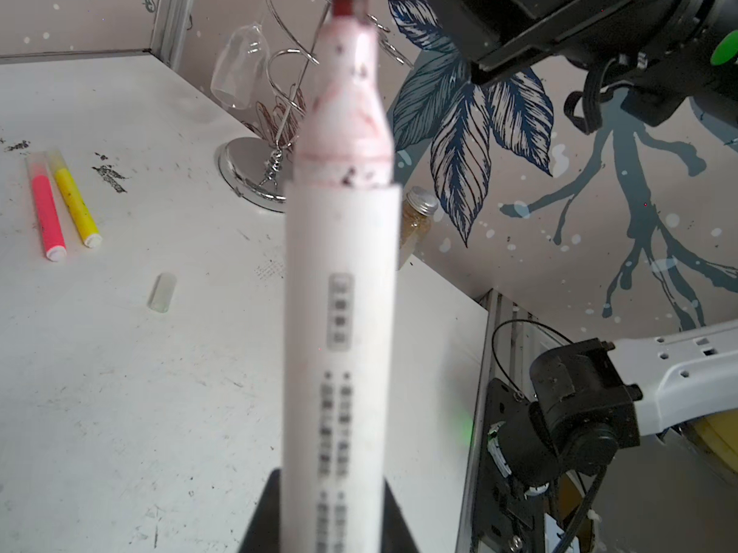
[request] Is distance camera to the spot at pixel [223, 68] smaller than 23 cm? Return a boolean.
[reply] False
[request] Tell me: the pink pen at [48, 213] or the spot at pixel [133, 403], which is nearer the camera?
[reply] Pretty sure it's the spot at pixel [133, 403].
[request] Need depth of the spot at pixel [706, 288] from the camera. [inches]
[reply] Roughly 25.1 in.
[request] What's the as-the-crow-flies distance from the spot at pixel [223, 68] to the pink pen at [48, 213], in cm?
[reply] Estimated: 30.4 cm.
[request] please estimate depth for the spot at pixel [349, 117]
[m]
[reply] Depth: 0.048 m.
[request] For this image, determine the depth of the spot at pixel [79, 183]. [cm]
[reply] I'd estimate 40.0 cm.
